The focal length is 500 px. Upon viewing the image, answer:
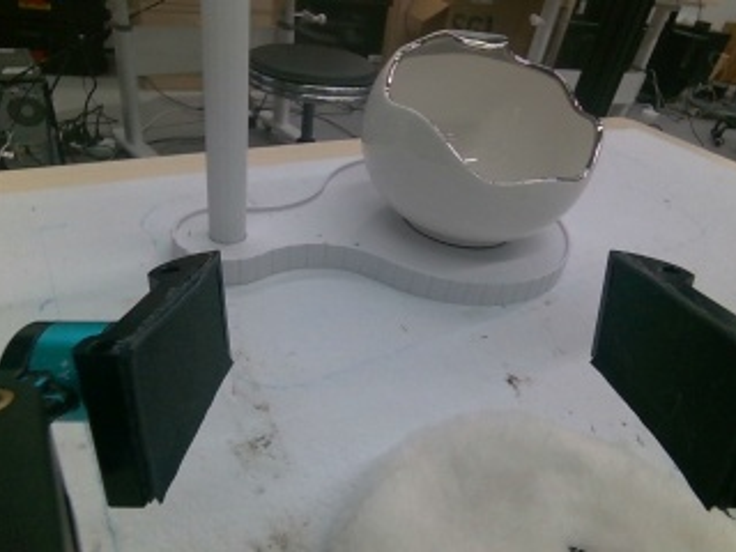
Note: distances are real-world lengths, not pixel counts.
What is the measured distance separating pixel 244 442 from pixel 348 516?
4.8 centimetres

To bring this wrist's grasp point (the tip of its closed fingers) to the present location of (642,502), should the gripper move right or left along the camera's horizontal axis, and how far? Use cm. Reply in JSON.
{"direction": "right", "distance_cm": 9.7}

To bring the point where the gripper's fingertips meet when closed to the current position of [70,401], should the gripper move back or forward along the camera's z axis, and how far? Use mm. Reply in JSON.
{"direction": "back", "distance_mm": 40}

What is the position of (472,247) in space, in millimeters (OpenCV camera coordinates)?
(63, -17, 303)

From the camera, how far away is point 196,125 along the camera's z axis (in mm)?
2052

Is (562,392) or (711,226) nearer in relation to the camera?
(562,392)

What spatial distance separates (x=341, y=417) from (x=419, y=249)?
12.2cm

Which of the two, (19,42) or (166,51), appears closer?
(166,51)

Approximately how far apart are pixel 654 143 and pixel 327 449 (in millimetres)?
584

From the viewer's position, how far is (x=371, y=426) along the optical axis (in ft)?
0.665

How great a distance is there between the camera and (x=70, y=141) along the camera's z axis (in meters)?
1.698

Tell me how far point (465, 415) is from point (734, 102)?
14.393ft

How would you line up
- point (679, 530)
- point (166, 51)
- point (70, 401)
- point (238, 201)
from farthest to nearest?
point (166, 51) → point (238, 201) → point (679, 530) → point (70, 401)

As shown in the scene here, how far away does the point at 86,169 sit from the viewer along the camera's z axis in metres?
0.342

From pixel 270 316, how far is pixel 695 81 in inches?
184.30

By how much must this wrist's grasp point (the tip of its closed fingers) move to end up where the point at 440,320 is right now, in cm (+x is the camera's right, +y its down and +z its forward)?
(2.9, 1.6, 15.1)

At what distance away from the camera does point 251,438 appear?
191mm

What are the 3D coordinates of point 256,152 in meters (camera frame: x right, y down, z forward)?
(-0.095, -0.105, 0.425)

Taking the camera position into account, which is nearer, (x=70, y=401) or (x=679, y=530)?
(x=70, y=401)

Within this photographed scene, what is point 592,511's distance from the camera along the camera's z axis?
18.7cm

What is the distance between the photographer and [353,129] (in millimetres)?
2236

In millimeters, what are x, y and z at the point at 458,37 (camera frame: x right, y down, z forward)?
(53, -139, 291)

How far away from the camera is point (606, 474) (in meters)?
0.201

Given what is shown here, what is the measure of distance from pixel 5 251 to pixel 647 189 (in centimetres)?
49.9

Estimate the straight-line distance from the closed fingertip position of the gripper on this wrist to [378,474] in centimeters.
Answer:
9.9

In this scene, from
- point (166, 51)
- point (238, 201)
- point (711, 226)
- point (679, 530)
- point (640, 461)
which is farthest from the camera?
point (166, 51)

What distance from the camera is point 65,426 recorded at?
18.3cm
